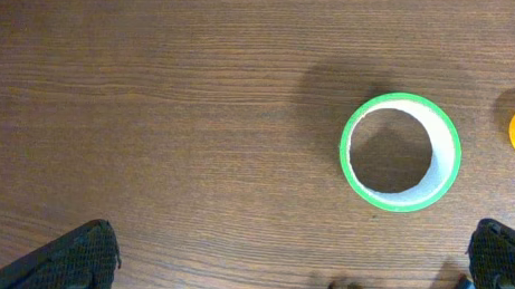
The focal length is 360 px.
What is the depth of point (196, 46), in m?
0.35
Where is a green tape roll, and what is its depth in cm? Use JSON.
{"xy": [410, 201], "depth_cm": 26.9}
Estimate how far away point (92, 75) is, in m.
0.36
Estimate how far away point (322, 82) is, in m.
0.34
